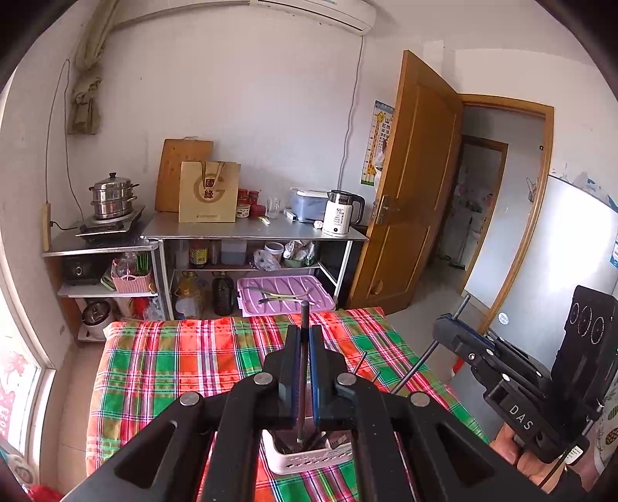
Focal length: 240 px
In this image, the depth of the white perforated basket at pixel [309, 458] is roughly 25 centimeters.
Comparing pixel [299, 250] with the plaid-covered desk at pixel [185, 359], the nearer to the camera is the plaid-covered desk at pixel [185, 359].
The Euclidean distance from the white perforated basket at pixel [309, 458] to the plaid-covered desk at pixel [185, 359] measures 33 centimeters.
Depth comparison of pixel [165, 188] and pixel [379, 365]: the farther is pixel [165, 188].
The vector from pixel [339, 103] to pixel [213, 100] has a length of 83 centimeters.
